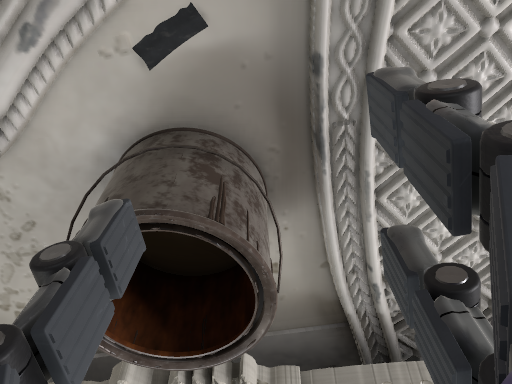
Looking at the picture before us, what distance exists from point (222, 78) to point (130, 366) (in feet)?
1.215

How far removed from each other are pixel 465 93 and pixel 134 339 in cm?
46.7

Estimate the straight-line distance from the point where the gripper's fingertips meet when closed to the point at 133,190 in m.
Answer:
0.296

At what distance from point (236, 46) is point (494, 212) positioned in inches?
17.26

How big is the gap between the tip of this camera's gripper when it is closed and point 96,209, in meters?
0.052

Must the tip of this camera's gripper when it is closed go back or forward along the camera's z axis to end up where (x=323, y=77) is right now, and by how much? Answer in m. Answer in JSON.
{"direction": "forward", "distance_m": 0.314}

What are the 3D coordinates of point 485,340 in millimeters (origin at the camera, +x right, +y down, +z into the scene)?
(54, 35, 113)

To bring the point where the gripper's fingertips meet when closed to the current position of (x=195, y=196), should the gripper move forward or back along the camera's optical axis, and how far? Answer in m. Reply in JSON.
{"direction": "forward", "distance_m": 0.267}

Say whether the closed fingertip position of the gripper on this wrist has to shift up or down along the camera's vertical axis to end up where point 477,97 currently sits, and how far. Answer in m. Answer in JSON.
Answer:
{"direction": "up", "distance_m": 0.032}

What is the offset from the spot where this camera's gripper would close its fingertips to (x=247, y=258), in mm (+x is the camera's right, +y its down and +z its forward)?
(-7, 46, 258)

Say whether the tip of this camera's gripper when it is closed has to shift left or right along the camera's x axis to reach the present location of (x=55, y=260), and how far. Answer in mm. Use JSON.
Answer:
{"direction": "left", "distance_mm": 53}

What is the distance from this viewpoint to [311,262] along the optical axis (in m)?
0.631

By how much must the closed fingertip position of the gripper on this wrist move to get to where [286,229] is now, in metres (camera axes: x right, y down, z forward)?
(0.039, 0.037, 0.454)

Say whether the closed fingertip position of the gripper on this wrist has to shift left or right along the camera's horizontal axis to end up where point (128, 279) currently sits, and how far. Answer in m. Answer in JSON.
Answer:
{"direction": "left", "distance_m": 0.039}

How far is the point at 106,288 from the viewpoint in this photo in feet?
0.435

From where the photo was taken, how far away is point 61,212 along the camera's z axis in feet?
1.936

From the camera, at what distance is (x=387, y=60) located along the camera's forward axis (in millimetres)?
457

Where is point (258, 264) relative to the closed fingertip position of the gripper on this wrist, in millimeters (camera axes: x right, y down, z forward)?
(3, 51, 259)

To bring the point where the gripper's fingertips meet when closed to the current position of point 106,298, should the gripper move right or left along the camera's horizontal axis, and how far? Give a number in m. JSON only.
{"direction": "left", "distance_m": 0.041}

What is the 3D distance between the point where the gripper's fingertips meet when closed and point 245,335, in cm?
34.7
